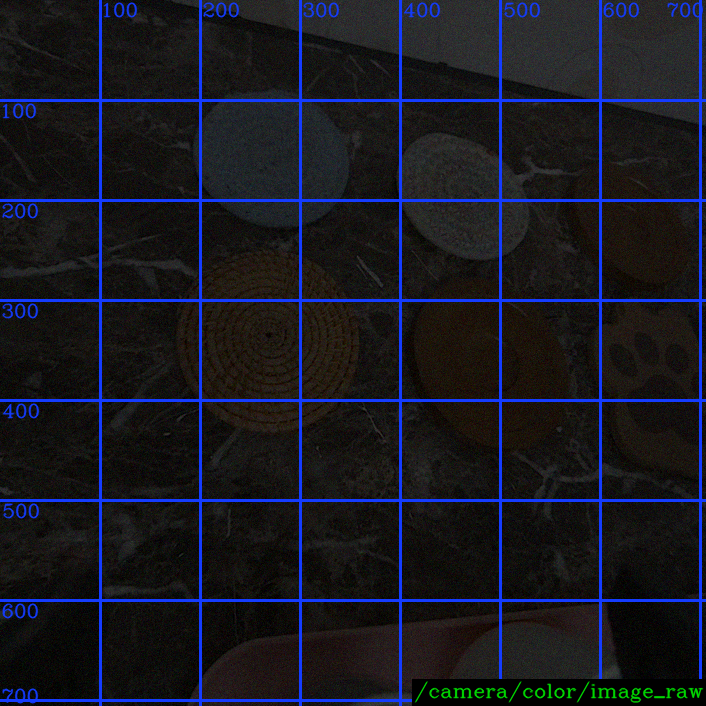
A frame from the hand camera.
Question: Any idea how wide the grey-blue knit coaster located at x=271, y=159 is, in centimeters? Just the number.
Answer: 10.5

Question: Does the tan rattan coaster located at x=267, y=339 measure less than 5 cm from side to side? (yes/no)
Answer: No.

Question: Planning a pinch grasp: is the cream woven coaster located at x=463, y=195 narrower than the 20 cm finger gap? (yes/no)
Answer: Yes.

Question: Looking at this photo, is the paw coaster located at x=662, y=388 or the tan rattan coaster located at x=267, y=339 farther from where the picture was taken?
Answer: paw coaster

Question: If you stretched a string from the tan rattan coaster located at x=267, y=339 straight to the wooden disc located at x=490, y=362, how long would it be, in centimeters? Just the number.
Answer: 14.4

